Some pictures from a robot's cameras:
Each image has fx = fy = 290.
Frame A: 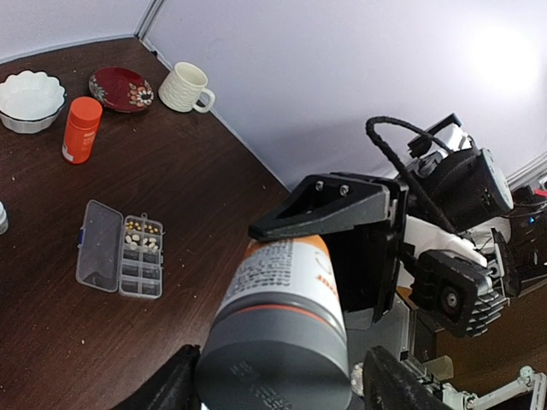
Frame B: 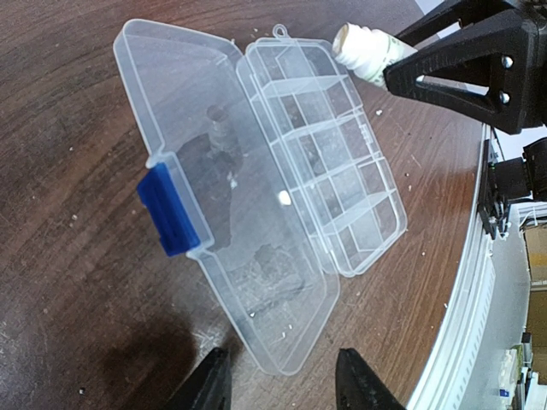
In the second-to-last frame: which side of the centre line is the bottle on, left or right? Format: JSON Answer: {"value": "left"}
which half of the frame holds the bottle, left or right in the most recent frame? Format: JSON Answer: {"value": "right"}
